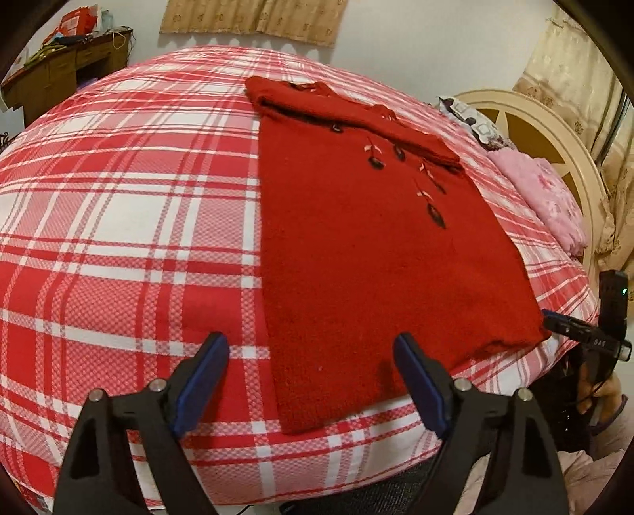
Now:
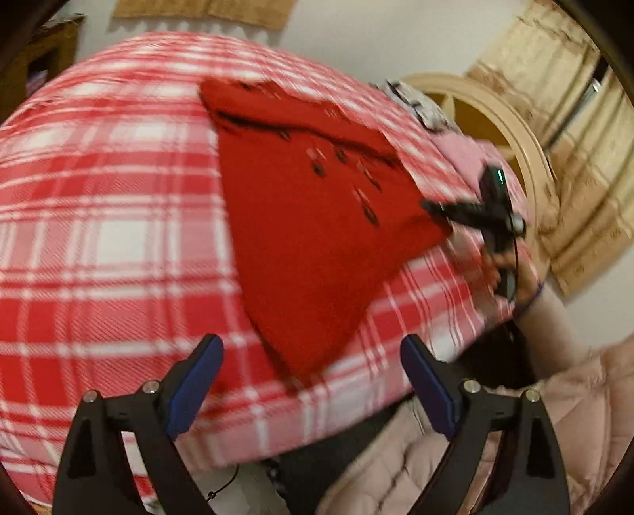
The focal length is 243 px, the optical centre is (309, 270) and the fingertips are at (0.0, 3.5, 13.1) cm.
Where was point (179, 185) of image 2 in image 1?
[208, 167]
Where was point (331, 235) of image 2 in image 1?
[388, 230]
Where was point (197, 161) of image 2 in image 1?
[233, 145]
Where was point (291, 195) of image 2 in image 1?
[341, 184]
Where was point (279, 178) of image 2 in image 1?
[328, 166]
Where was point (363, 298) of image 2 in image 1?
[426, 311]
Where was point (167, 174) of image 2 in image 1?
[197, 156]
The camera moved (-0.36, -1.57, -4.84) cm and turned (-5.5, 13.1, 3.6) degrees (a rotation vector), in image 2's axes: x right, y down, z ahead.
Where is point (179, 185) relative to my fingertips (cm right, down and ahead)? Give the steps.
In image 1: (208, 167)
Lens distortion: too large to triangulate
Estimated depth ≈ 18.4 cm
Right of the camera ≈ -11.6 cm
Down from the camera ≈ -7.5 cm
Offset = (right, down, depth) - fingertips = (-11.6, -7.5, 18.4) - (0.0, 3.5, 13.1) = (-11.6, -11.0, 5.3) cm
Between the fingers? no
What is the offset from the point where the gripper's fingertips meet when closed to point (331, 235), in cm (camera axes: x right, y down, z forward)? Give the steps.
In image 1: (388, 230)
Lens distortion: small
Corrected for the turn = (388, 230) rotated by (5.5, -13.1, -3.6) degrees = (328, 205)
Shift in y = 205 - 235 = -30 px
Pixels from centre = 205 - 270 = -65 px
Depth = (focal length * move down - pixels from centre * move ahead) / shift = (243 * (-1.57) - (-65) * (-4.84)) / (-30) = (-381.51 - 314.6) / (-30) = -696.11 / (-30) = 23.2 cm
Right of the camera = (x - centre x) * depth / focal length = (331 - 309) * 23.2 / 243 = 2.1 cm
Down from the camera = (y - centre y) * depth / focal length = (235 - 270) * 23.2 / 243 = -3.3 cm
Offset = (right, down, depth) - fingertips = (2.1, -3.3, 23.2) - (0.0, 3.5, 13.1) = (2.1, -6.8, 10.1) cm
Between the fingers? no
